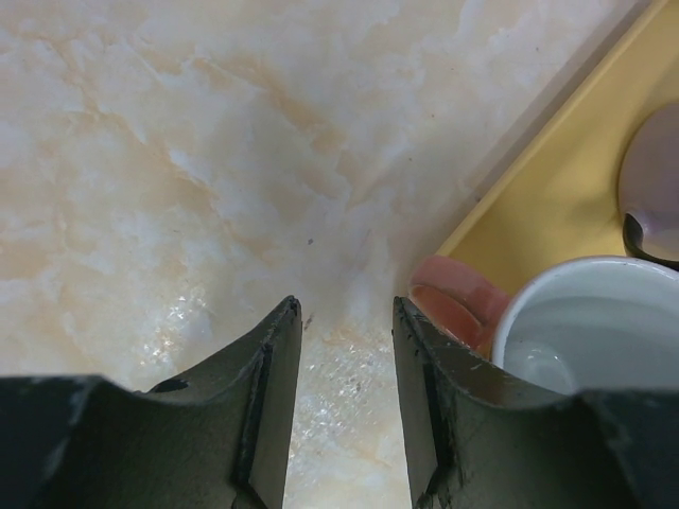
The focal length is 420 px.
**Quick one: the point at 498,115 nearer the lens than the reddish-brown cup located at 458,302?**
No.

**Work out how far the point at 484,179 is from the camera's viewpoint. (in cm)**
18.3 cm.

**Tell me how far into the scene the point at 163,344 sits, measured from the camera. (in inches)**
6.4 in.

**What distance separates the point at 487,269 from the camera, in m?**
0.187 m.

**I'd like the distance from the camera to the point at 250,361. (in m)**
0.089 m.

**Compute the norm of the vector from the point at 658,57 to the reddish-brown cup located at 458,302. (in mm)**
162 mm.

